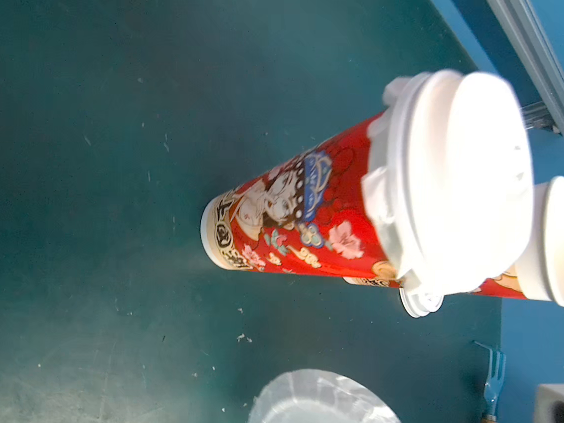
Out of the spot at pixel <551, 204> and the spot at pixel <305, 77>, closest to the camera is the spot at pixel <551, 204>.
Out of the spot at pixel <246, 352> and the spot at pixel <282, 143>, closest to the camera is the spot at pixel <246, 352>.
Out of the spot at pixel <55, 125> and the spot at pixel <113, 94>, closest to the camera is the spot at pixel <55, 125>.
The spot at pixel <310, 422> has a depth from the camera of 209 millimetres.
